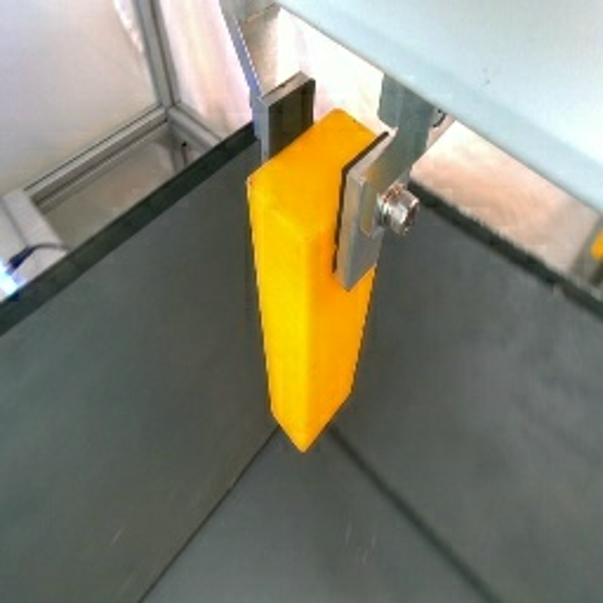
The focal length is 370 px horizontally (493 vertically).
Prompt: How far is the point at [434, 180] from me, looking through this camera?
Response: About 459 mm from the camera.

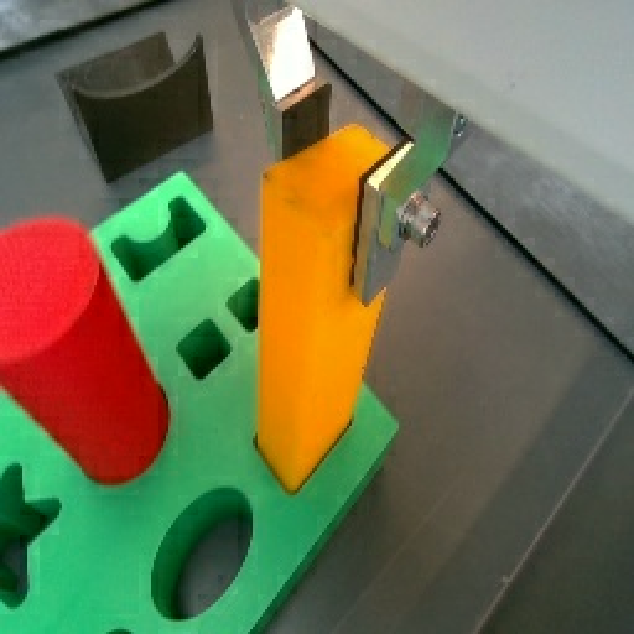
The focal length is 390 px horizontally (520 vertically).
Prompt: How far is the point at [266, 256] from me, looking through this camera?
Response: About 140 mm from the camera.

